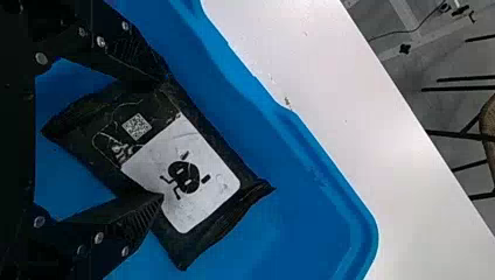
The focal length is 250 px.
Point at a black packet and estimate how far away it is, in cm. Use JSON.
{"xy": [137, 131], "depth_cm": 16.4}
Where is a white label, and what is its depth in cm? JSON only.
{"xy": [178, 167], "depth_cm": 17.2}
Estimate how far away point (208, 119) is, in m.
0.197
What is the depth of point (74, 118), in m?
0.155
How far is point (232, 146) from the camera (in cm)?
20.4
